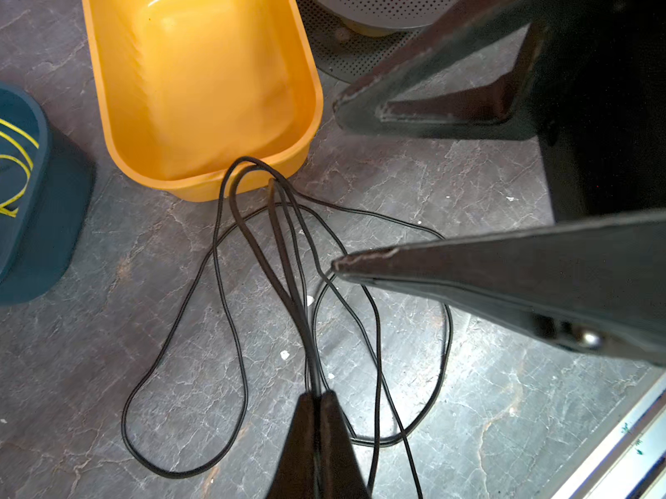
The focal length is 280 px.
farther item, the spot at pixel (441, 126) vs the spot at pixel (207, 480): the spot at pixel (207, 480)
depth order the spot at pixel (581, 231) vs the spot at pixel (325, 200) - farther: the spot at pixel (325, 200)
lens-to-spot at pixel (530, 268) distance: 5.7 cm
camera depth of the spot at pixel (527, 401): 25.8 cm
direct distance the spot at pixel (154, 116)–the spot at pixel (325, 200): 18.5 cm
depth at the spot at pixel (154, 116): 26.5 cm
